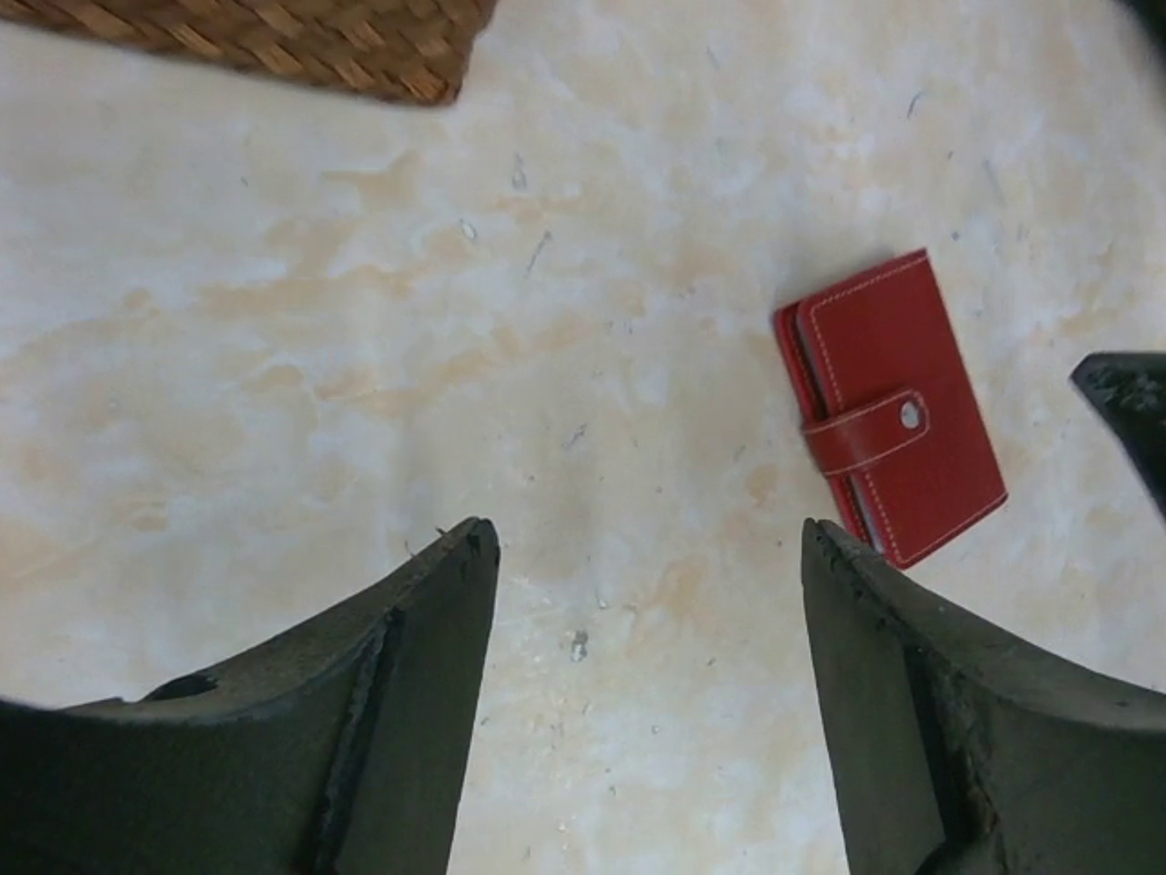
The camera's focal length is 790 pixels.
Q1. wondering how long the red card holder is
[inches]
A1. 4.1 inches.

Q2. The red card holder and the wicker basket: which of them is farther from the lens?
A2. The red card holder.

